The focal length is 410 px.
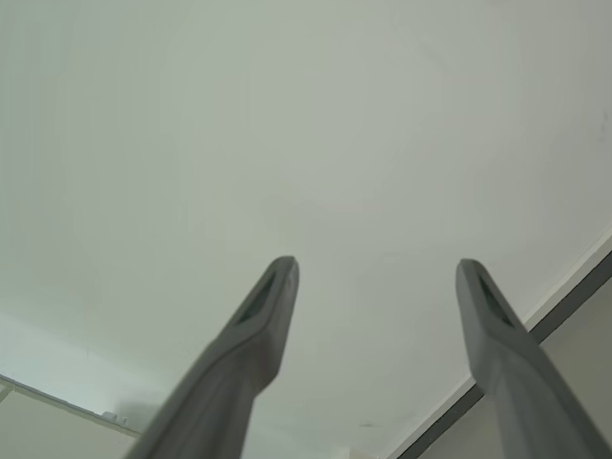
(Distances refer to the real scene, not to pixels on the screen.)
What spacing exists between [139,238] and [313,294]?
0.34m

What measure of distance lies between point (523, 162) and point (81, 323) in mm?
962

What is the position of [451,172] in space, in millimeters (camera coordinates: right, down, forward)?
(229, -91, 610)

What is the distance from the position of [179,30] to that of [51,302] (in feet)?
2.18

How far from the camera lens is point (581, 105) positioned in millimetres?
516

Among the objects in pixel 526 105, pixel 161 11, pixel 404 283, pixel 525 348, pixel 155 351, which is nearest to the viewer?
pixel 525 348

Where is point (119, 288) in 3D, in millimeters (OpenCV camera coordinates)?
(-372, 120, 889)

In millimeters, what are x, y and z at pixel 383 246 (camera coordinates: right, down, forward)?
(137, 31, 704)

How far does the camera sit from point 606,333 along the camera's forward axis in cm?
58.6

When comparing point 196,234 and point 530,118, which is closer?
point 530,118

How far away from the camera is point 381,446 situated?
98.9 centimetres

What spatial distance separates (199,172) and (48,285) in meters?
0.47

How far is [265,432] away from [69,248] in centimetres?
62.2

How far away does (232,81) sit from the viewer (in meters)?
0.63

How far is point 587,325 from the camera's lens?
633mm

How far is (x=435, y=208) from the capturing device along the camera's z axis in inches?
25.38

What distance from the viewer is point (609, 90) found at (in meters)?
0.50

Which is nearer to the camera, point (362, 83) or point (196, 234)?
point (362, 83)

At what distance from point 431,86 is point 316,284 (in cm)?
41.1

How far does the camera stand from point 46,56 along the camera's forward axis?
67.6cm

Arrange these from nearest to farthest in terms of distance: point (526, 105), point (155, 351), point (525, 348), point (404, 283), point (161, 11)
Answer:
point (525, 348), point (526, 105), point (161, 11), point (404, 283), point (155, 351)

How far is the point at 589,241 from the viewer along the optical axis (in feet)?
1.99

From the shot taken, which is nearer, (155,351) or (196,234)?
(196,234)
